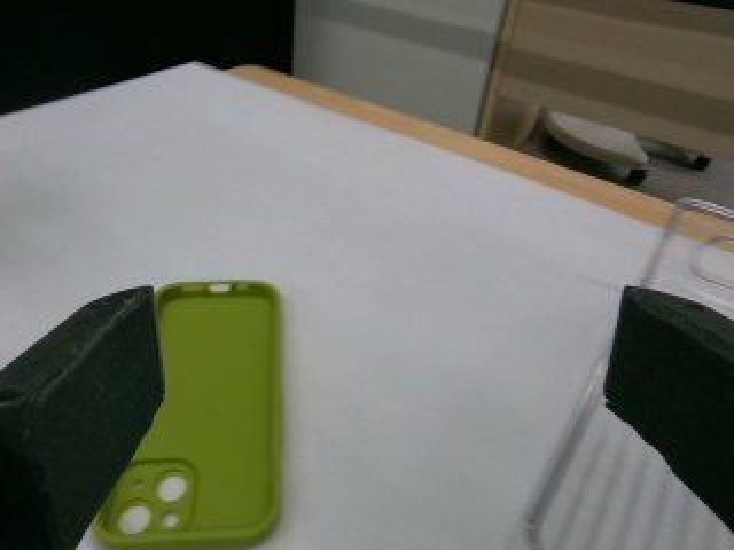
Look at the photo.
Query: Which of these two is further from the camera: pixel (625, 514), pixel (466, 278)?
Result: pixel (466, 278)
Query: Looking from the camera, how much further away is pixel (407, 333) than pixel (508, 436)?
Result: 5 centimetres
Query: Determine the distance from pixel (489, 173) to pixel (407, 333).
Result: 23 centimetres
